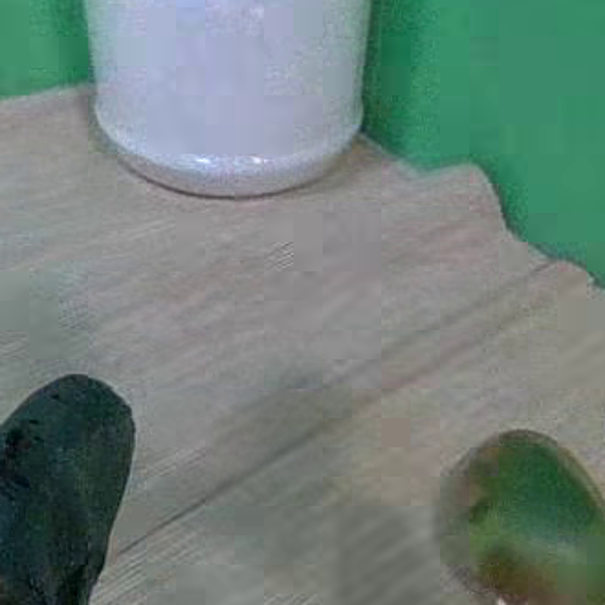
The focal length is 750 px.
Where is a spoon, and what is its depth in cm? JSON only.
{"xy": [525, 519], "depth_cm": 18.0}
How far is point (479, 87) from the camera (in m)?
0.26
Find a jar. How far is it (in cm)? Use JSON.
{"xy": [226, 21], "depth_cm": 24.3}
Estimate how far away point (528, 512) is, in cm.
18.2
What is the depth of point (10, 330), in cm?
22.0
